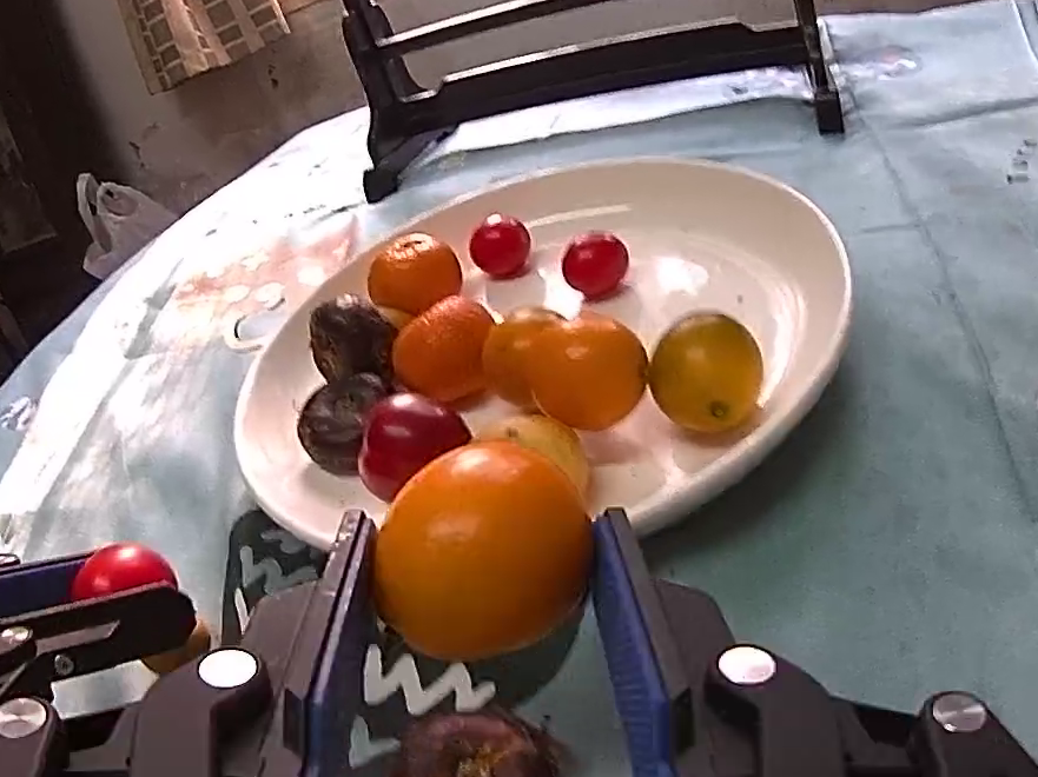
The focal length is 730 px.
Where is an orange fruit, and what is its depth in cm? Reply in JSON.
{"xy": [483, 549], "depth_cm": 10.6}
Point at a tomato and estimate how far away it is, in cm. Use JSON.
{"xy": [594, 267], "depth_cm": 31.7}
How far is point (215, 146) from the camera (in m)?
1.49
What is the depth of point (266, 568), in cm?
24.9
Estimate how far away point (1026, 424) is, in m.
0.18
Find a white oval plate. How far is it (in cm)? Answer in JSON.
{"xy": [732, 240], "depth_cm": 31.6}
